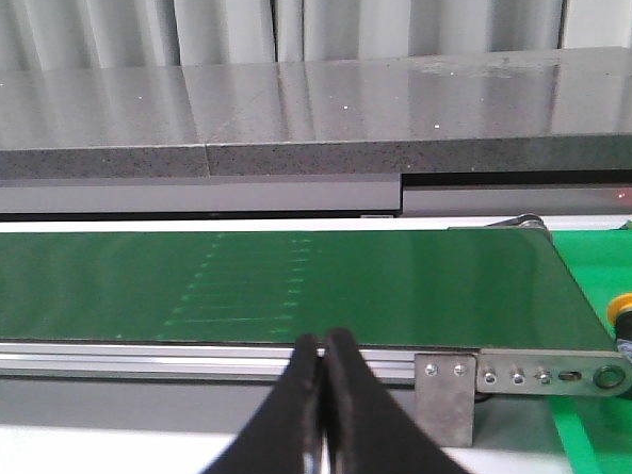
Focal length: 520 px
<question>At what distance from the camera does the metal bracket located at (450, 394) appear?
Options: 30.5 cm | 14.7 cm | 7.1 cm | 3.4 cm</question>
<answer>30.5 cm</answer>
<question>nearer the camera? the green conveyor belt located at (270, 284) or pixel (109, 160)
Options: pixel (109, 160) | the green conveyor belt located at (270, 284)</question>
<answer>the green conveyor belt located at (270, 284)</answer>
<question>Is the green tray located at (610, 444) nearer the camera than pixel (333, 163) is?
Options: No | Yes</question>
<answer>Yes</answer>
<question>Compare the depth of pixel (599, 180) and pixel (103, 32); which is closer to the camera?
Options: pixel (599, 180) | pixel (103, 32)</question>
<answer>pixel (599, 180)</answer>
<question>Nearer to camera: pixel (371, 343), or pixel (467, 190)?
Options: pixel (467, 190) | pixel (371, 343)</question>
<answer>pixel (371, 343)</answer>
